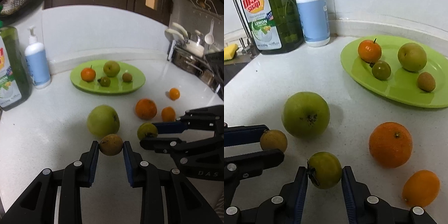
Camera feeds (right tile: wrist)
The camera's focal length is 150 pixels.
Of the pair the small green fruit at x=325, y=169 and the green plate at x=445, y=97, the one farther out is the green plate.
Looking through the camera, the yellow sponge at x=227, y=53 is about 40 cm away.
